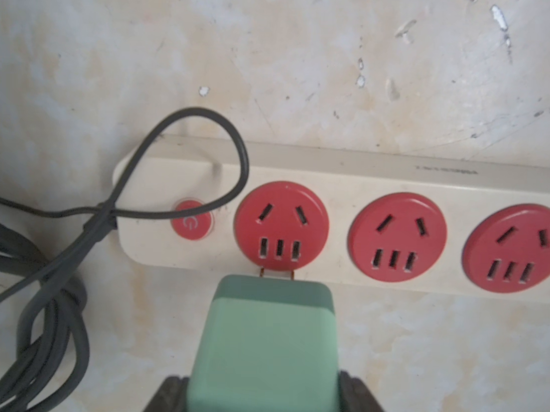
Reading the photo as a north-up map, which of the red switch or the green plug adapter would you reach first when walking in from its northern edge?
the red switch
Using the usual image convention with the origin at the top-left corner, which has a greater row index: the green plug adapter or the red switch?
the green plug adapter
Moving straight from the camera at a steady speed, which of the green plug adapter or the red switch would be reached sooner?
the green plug adapter
